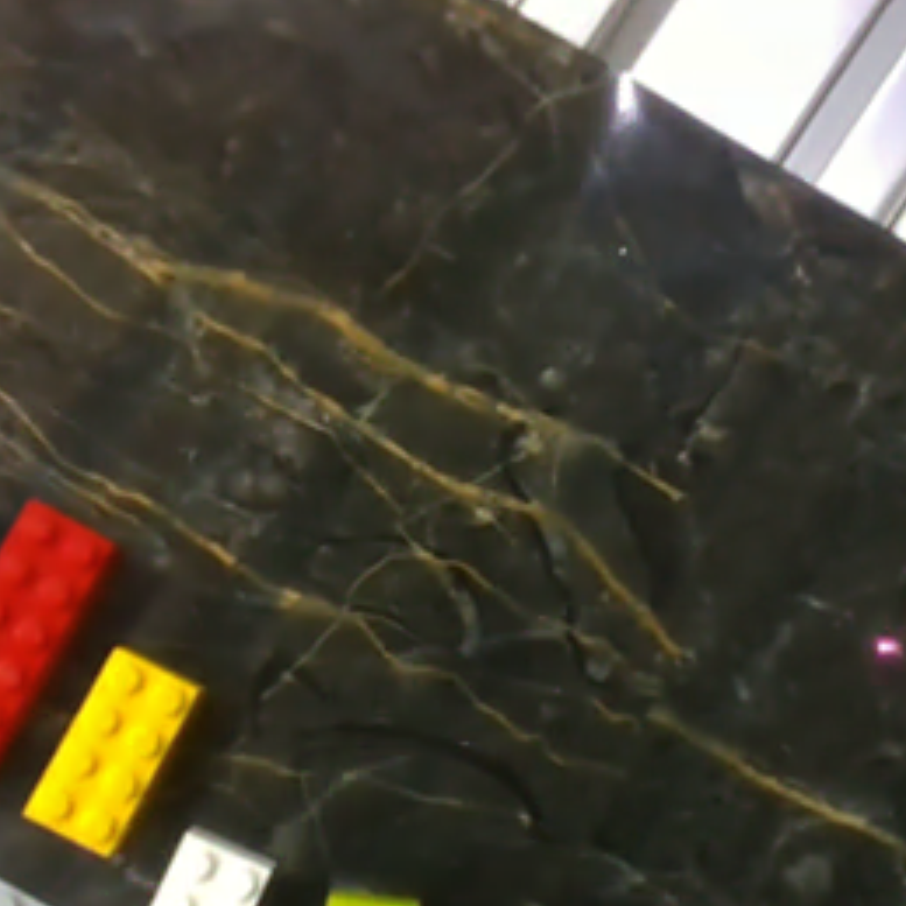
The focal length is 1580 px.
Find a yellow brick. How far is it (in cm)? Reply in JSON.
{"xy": [113, 753], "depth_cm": 26.8}
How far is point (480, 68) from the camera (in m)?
0.29
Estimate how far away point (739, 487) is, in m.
0.28
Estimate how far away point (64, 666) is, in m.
0.28
